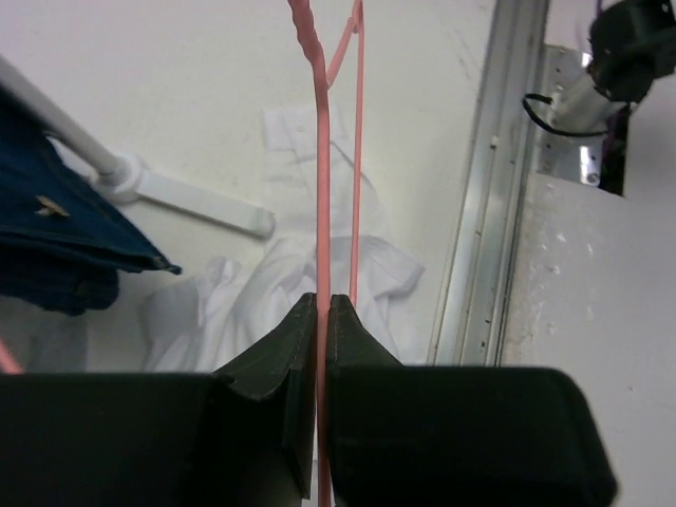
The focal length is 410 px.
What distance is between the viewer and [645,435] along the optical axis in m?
0.447

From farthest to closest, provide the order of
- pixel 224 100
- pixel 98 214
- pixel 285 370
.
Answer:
pixel 224 100 → pixel 98 214 → pixel 285 370

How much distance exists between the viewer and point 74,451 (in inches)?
1.20

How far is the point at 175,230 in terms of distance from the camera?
0.471 metres

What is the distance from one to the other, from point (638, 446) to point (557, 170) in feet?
1.077

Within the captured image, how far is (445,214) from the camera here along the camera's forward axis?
50.1 cm

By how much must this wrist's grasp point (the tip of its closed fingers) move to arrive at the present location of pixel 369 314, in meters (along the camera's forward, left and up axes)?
(0.284, -0.035, -0.041)

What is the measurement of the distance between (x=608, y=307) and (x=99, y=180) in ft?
1.943

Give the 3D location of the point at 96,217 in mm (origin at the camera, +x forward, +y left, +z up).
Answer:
(302, 180, 31)

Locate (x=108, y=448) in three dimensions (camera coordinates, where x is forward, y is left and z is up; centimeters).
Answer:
(3.1, 1.8, -1.4)

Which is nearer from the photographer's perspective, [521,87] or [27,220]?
[27,220]

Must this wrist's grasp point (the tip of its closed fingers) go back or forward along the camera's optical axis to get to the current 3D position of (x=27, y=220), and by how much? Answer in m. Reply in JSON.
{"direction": "forward", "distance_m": 0.059}

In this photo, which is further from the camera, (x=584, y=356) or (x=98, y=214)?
(x=584, y=356)

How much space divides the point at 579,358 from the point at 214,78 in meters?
0.553

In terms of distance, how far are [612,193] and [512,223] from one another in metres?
0.135

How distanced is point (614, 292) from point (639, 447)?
17.0 cm

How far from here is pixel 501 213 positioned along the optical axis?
511 millimetres

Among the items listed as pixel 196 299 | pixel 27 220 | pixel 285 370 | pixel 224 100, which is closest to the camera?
pixel 285 370

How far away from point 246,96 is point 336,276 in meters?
0.259

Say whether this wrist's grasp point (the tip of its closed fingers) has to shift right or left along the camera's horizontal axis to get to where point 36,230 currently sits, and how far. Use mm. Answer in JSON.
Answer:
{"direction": "left", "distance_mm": 149}

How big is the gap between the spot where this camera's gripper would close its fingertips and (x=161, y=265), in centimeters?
18.9

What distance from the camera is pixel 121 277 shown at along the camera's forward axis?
0.455 meters

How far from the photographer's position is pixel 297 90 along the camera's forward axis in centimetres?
52.7

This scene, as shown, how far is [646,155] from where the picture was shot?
53.5 cm

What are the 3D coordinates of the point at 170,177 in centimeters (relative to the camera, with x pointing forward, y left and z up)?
(48.7, 20.2, 9.6)

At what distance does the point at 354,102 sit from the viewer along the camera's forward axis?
52.9cm

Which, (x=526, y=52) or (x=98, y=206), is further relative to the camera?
(x=526, y=52)
